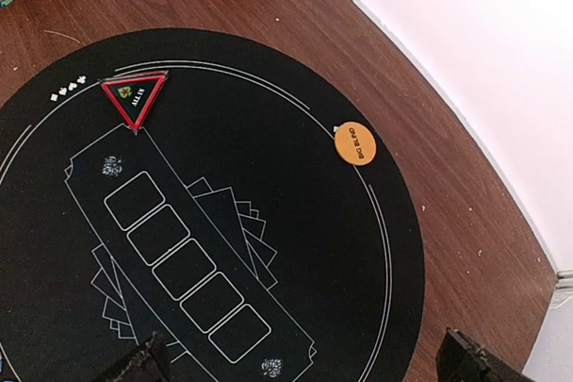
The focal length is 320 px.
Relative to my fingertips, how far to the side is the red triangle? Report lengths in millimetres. Probably 158 mm to the left.
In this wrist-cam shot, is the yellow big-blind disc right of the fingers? Yes
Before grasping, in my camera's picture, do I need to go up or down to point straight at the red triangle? Head up to aim at the red triangle.
